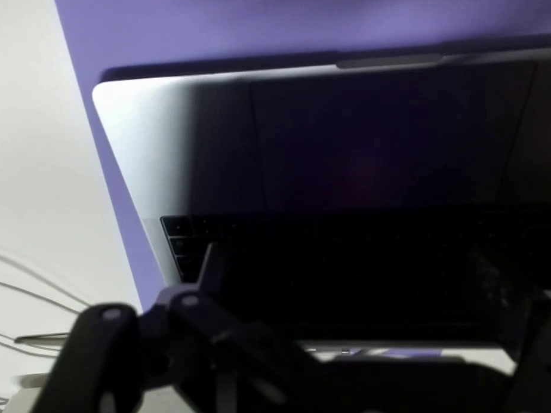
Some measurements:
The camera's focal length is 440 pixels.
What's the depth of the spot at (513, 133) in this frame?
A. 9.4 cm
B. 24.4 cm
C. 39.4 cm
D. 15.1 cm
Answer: B.
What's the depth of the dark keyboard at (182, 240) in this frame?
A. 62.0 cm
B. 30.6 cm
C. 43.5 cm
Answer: B.
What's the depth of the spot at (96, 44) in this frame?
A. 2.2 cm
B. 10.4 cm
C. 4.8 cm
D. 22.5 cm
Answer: D.
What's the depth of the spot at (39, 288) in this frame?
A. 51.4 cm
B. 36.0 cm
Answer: B.
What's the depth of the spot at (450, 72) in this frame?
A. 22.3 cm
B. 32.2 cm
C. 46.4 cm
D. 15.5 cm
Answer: A.
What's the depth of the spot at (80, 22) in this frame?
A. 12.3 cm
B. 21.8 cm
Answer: B.
